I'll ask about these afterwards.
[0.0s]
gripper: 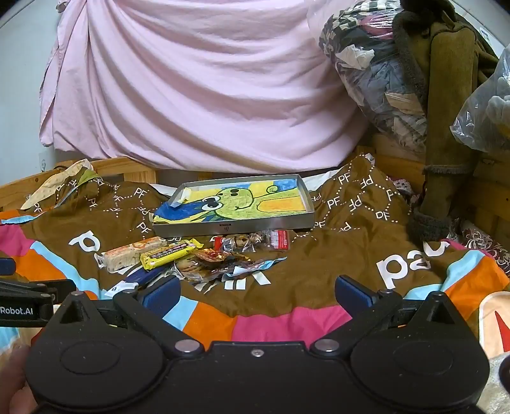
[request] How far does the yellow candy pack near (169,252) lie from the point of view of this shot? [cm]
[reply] 38.4
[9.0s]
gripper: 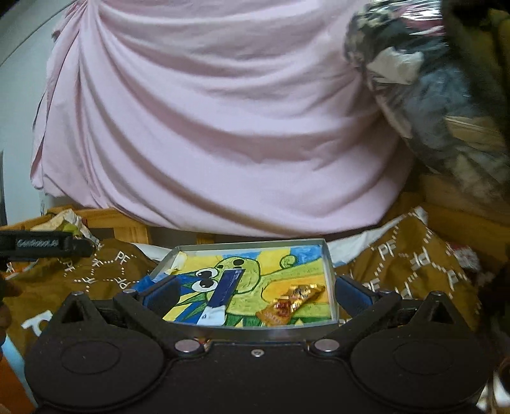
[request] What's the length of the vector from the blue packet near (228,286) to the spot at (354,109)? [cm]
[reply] 51.7
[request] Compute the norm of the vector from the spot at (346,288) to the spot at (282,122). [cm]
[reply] 50.6
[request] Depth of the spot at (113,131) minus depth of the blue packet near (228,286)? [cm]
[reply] 10.0
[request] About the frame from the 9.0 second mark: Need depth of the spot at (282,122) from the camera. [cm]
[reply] 53.9
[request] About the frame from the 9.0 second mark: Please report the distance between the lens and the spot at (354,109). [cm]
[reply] 52.8
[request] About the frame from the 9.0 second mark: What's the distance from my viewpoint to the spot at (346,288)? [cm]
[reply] 11.2
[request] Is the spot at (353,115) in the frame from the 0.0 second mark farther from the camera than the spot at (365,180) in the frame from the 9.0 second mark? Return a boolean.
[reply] true
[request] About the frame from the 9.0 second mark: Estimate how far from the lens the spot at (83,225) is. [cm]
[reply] 56.7
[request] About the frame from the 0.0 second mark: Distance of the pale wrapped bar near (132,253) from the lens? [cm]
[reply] 37.9
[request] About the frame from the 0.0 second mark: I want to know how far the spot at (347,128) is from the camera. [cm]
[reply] 71.2
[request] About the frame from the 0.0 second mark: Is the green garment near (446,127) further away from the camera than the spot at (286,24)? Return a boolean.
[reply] false
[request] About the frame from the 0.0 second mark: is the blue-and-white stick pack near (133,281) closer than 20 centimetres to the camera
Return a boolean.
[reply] false
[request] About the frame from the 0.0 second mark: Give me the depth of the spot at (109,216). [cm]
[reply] 48.9
